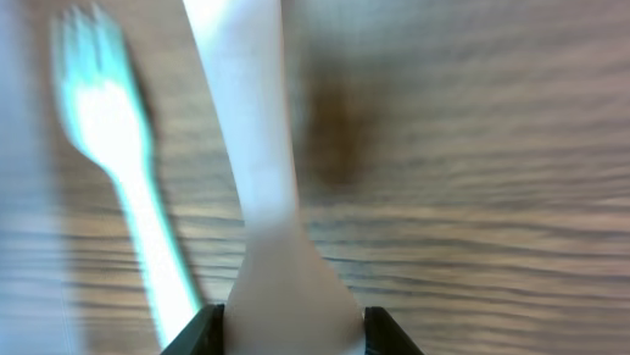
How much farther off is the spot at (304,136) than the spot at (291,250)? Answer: 3.9 centimeters
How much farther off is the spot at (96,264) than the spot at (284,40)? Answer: 2.6 centimeters
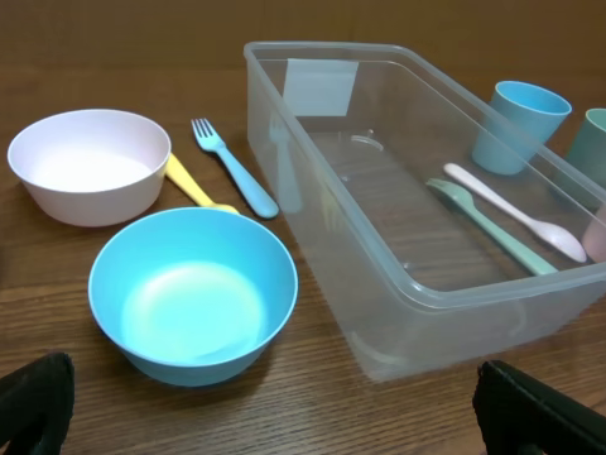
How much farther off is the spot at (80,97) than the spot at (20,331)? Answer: 21.8 centimeters
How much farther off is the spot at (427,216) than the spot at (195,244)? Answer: 11.0 centimeters
